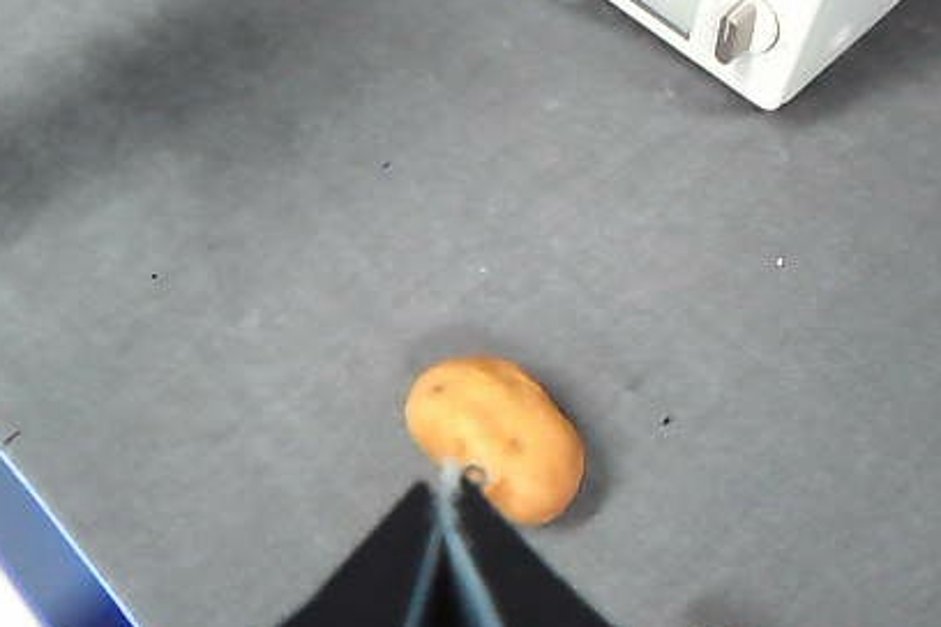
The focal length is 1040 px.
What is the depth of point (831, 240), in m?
0.57
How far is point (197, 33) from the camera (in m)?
0.64
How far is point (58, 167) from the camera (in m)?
0.59
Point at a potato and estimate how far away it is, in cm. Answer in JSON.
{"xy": [478, 411], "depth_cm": 47.1}
